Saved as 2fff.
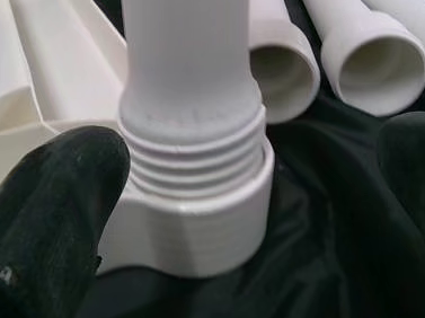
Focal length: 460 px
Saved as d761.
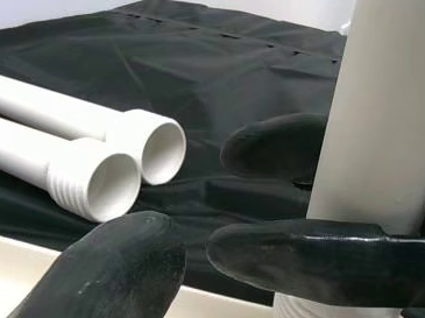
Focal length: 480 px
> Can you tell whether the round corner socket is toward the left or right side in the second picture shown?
left
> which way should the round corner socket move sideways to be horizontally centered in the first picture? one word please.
left
